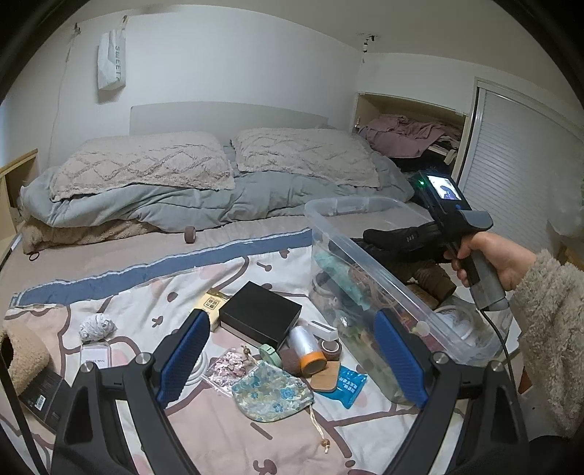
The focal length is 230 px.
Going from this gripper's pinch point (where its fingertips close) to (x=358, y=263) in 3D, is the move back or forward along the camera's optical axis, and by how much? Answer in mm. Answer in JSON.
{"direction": "forward", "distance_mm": 148}

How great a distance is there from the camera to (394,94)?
1035 mm

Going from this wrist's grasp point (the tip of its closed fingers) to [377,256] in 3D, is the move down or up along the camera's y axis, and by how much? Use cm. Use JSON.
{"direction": "up", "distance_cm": 2.6}

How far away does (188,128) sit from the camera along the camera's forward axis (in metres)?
0.884

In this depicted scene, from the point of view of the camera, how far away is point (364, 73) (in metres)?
1.136

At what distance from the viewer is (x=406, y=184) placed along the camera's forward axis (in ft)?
3.637

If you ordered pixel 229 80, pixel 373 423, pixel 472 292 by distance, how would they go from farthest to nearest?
pixel 229 80, pixel 373 423, pixel 472 292

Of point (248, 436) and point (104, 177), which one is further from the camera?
point (104, 177)

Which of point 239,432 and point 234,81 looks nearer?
point 239,432

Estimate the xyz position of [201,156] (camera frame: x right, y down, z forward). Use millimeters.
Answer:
(-299, -316, 661)

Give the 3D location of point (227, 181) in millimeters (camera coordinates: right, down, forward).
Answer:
(-213, -234, 710)

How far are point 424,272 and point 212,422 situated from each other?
1.421ft

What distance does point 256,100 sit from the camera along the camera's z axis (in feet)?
3.260

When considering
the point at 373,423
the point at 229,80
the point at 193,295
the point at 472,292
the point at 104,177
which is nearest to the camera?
the point at 472,292

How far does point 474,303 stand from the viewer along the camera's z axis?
29.1 cm

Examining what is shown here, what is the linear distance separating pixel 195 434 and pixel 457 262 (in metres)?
0.424

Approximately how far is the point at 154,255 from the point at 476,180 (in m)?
1.401

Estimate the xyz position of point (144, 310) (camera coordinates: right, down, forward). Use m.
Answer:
(-0.273, 0.109, 0.346)

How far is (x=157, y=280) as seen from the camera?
15.16 inches

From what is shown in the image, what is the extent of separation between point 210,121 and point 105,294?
0.928 meters

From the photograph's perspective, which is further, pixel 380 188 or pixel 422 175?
pixel 380 188

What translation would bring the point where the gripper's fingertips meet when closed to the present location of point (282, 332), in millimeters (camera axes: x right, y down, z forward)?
(-14, 94, 213)

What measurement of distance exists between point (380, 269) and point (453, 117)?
1.276m

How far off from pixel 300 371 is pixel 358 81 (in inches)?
67.42

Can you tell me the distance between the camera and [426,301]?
323mm

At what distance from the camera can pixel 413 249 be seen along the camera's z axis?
331mm

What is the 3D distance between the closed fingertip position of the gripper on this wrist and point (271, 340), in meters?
0.227
